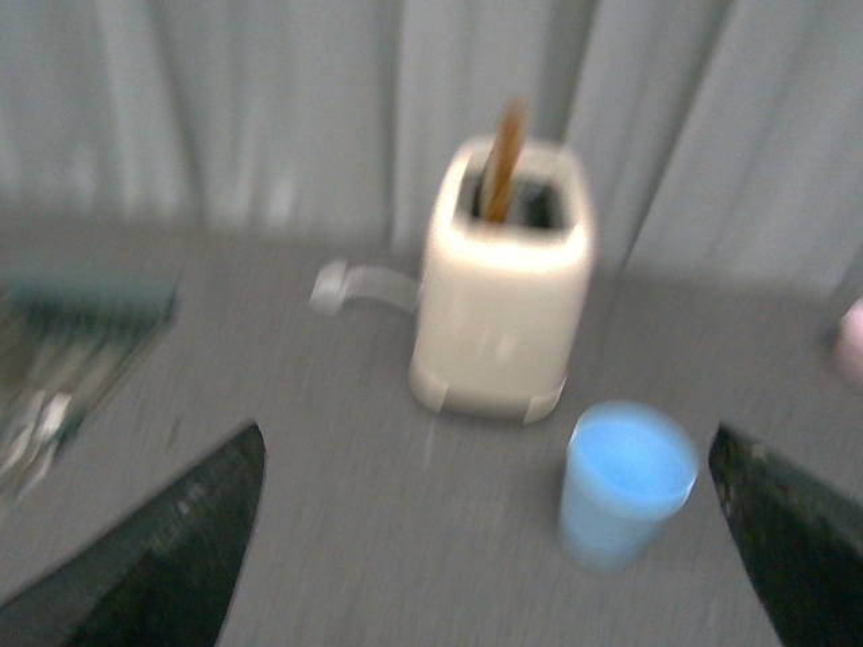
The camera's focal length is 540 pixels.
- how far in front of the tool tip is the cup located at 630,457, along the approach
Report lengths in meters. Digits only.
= 0.211
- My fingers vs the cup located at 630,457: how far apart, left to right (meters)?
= right 0.134
